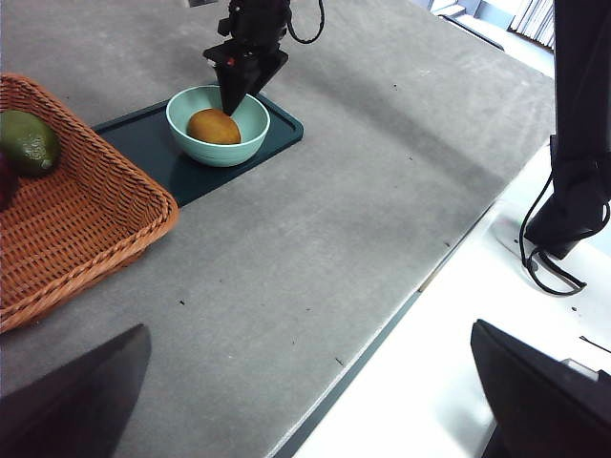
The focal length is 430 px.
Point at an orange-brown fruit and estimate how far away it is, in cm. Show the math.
Location: (213, 125)
Endpoints: (188, 122), (239, 129)
Apparent span = √((239 − 188)² + (129 − 122)²) = 51 px
Physical span ≈ 6.1 cm
Depth = focal length × physical span ÷ apparent span = 430 × 6.1 ÷ 51 = 51.4 cm
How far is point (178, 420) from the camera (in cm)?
34.4
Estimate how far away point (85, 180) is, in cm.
45.7
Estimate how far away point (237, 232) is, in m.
0.481
